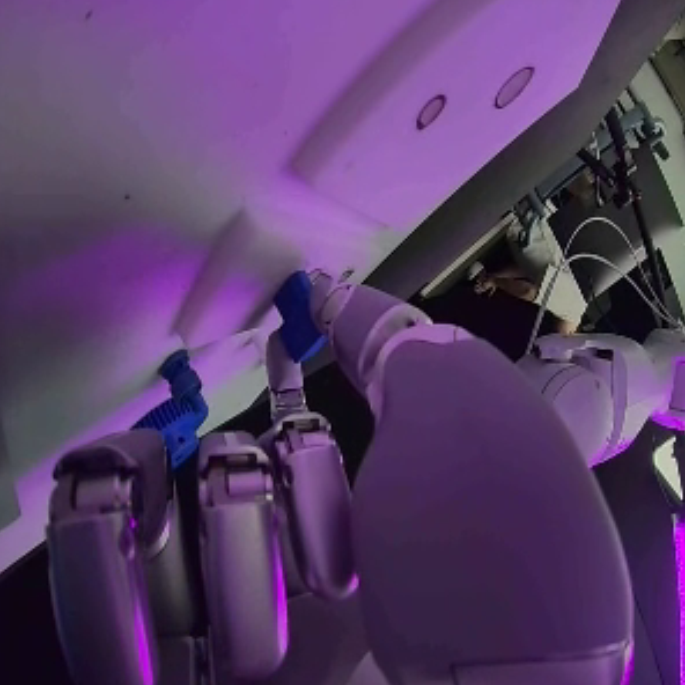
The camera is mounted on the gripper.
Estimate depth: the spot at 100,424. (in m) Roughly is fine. 0.11
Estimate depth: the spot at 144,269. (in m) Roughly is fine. 0.08
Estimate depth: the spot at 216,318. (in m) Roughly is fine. 0.11
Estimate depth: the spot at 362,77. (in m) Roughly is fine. 0.07
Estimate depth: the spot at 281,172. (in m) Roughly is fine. 0.08
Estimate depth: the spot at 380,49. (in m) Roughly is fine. 0.07
